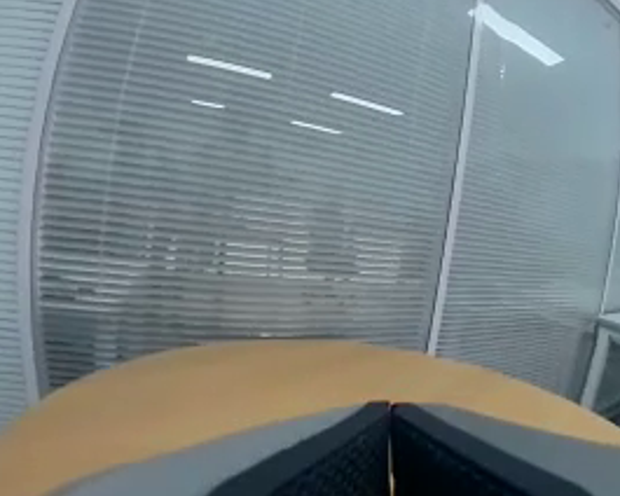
I'd like the distance from the camera to point (536, 52). I need it in m. Tell me briefly. I'd say 1.06 m.
how far away is point (459, 342) from the camera in this shot
I need it in m. Tell me briefly. It's 1.13 m away.
Any idea how far point (164, 69) is from point (349, 17)? I need it in m. Tell me briefly. 0.50 m
Looking at this photo, what's the depth of point (382, 36)? I need it in m. Tell me briefly. Its depth is about 0.90 m.
Length of the straight line joining point (382, 36) and point (459, 342)? I need it in m. Tell me briefly. About 1.02 m.
How far into the scene is point (160, 434), counting from the camera? I need it in m. Tell me briefly. I'd say 0.47 m.
Could you tell me how far apart point (536, 52) and point (419, 307) really are? I need it in m. Tell me briefly. Close to 1.09 m.
